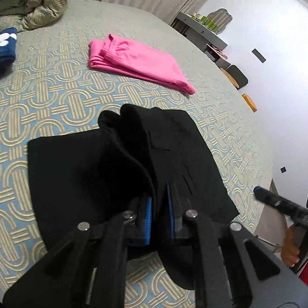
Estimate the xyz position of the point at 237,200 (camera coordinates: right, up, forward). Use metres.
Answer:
(0.215, -0.123, 0.320)

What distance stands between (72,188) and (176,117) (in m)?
0.244

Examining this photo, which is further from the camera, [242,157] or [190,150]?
[242,157]

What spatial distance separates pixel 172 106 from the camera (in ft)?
1.127

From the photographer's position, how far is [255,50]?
53.41 inches

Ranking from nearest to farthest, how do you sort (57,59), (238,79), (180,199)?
(180,199)
(57,59)
(238,79)

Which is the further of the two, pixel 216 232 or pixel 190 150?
pixel 190 150

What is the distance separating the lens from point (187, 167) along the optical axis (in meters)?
0.265

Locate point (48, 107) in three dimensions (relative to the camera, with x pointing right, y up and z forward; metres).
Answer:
(-0.187, 0.080, 0.198)

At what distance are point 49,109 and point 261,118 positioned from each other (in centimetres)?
254.1

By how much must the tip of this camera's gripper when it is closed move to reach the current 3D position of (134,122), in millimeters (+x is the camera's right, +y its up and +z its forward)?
(-26, 66, 21)

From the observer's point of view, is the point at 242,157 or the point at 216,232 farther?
the point at 242,157

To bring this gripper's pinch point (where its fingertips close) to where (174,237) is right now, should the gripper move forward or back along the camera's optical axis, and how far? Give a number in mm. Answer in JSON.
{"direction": "back", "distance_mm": 63}

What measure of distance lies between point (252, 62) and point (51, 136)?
2505mm

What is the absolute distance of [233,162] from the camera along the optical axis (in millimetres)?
381

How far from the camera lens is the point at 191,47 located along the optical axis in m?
0.747

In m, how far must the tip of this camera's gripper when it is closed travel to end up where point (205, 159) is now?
0.200

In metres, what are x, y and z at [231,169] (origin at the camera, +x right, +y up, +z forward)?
(0.212, -0.044, 0.361)

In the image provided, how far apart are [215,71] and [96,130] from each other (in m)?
0.812

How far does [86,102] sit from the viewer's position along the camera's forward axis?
0.239 m

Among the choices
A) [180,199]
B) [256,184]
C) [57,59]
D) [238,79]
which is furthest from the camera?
[238,79]

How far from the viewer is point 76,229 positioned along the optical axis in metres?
0.067

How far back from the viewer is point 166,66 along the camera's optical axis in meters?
0.377

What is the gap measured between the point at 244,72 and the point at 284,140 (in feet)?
4.185

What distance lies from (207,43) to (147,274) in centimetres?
254.7

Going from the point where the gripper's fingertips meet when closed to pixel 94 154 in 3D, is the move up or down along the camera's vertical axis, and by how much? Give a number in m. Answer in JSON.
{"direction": "up", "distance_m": 0.030}

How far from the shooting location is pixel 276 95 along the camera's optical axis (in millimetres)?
1477
